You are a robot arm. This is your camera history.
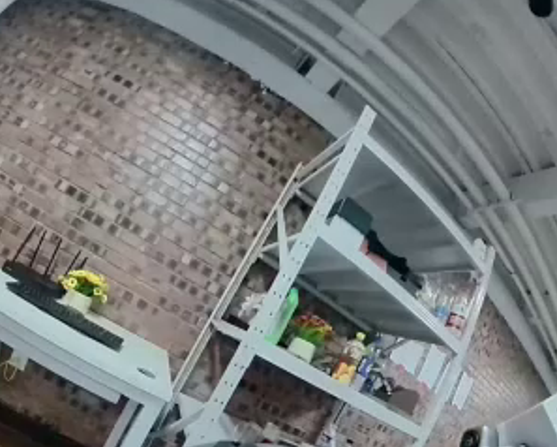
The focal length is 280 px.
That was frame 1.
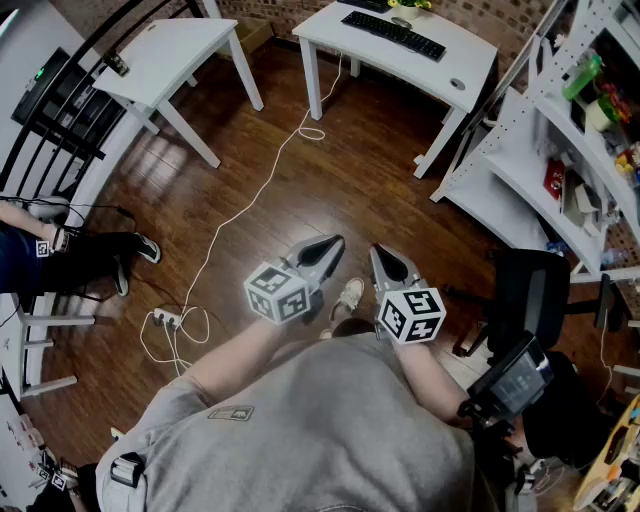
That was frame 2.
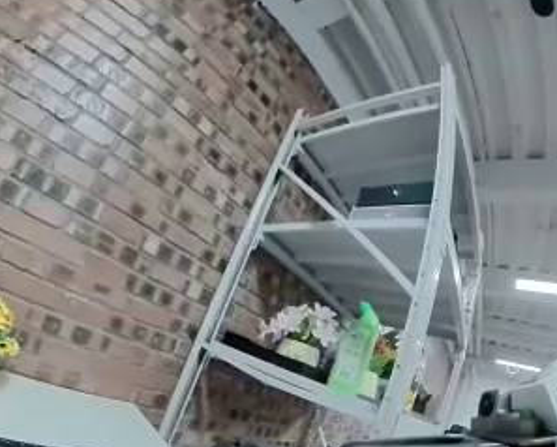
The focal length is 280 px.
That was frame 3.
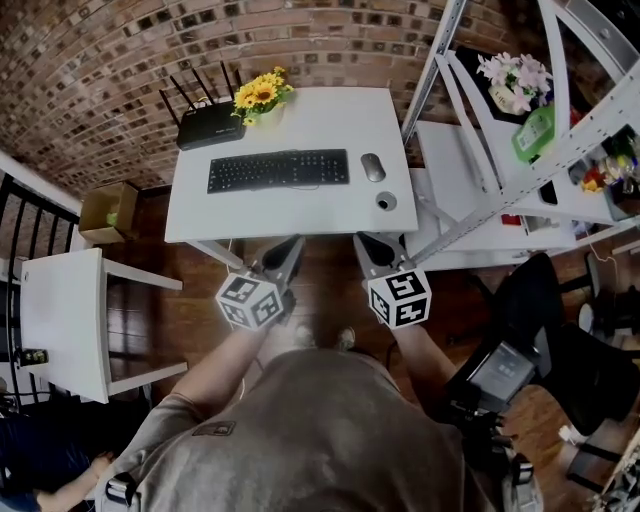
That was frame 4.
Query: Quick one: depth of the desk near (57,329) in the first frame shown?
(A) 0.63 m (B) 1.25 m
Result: (A) 0.63 m
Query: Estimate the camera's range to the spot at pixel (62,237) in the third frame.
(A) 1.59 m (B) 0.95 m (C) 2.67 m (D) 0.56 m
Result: (D) 0.56 m
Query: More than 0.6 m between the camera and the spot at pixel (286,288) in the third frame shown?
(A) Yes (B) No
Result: (A) Yes
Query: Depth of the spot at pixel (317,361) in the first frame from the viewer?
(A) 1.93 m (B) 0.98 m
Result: (B) 0.98 m
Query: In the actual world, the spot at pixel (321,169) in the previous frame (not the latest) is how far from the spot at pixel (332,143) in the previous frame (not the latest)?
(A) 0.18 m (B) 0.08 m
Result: (A) 0.18 m
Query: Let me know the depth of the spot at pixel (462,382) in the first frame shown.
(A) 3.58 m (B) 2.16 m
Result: (B) 2.16 m
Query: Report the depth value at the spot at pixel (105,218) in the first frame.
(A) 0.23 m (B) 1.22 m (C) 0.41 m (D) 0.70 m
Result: (B) 1.22 m
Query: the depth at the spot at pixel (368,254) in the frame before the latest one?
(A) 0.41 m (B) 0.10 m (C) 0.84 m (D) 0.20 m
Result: (C) 0.84 m
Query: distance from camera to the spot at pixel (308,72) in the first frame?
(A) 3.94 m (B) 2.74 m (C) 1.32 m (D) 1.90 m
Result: (D) 1.90 m
